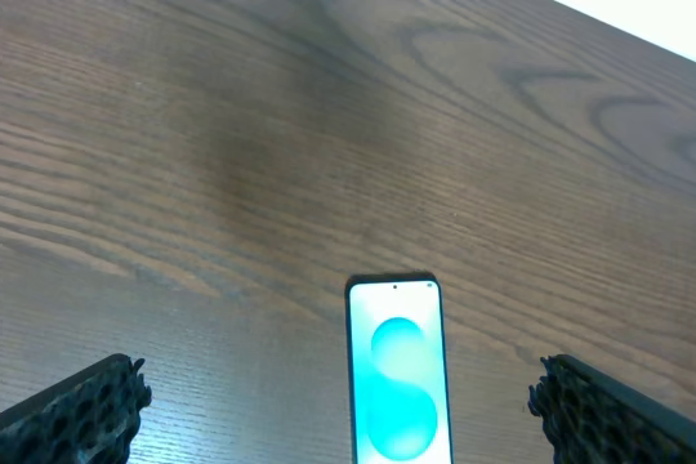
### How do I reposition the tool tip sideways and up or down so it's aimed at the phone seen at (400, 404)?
47 millimetres to the right / 174 millimetres down

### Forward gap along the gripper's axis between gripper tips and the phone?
about 148 millimetres

